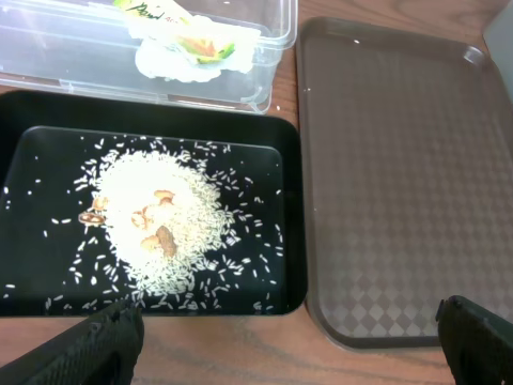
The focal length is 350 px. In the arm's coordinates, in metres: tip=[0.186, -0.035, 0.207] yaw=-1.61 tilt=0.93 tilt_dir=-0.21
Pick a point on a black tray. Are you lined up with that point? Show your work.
Black tray: pixel (40, 133)
Spot straight below the gripper: (225, 346)
Gap right in the picture ≈ -0.188 m
Gap up in the picture ≈ 0.179 m
Picture right, in the arm's axes = (cos(yaw), sin(yaw)) = (cos(-1.61), sin(-1.61)) = (-0.039, -0.999)
Picture up, in the arm's axes = (-sin(yaw), cos(yaw)) = (0.999, -0.039)
Move = gap right × picture right + gap up × picture up = -0.188 × (-0.039, -0.999) + 0.179 × (0.999, -0.039) = (0.186, 0.181) m
Target = tip + move = (0.186, -0.035) + (0.186, 0.181) = (0.372, 0.146) m
Distance to move = √(0.186² + 0.181²) = 0.260 m
Lined up (within 0.02 m)? 0.260 ≥ 0.02, so no
